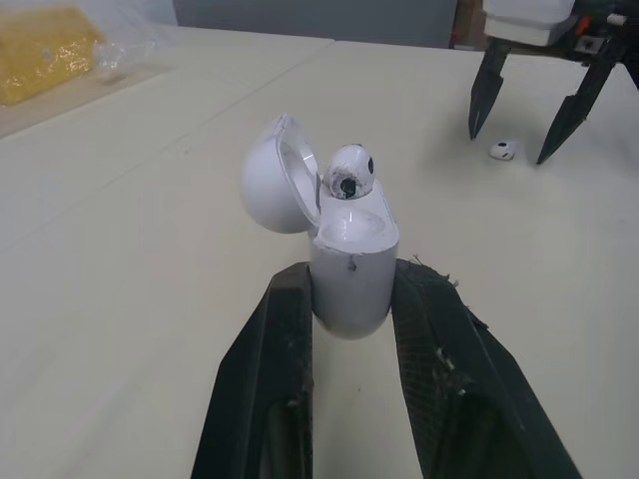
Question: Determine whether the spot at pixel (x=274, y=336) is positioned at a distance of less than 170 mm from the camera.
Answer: yep

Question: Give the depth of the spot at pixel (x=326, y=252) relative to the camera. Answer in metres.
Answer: Somewhere near 0.080 m.

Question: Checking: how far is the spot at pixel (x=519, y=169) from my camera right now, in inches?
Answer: The spot at pixel (x=519, y=169) sits about 11.3 in away.

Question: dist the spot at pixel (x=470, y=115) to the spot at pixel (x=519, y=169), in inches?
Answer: About 2.2 in apart.

